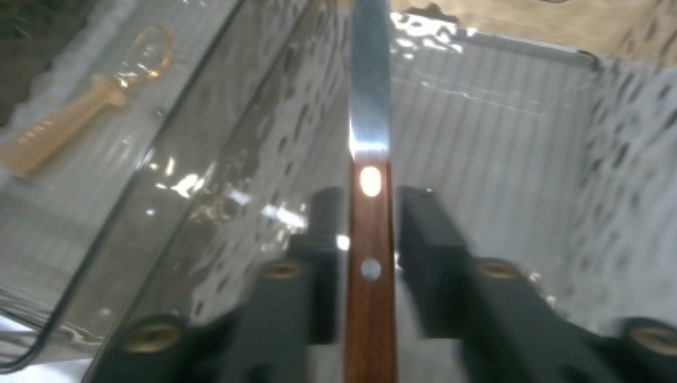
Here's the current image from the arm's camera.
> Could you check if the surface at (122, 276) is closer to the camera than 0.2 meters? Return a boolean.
True
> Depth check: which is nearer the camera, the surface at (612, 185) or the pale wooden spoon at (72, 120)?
The surface at (612, 185)
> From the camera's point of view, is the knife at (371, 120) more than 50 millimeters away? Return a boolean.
True
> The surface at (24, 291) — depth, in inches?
Roughly 7.5 inches
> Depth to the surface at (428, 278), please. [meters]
Roughly 0.072 meters
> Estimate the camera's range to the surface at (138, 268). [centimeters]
Roughly 13.5 centimeters
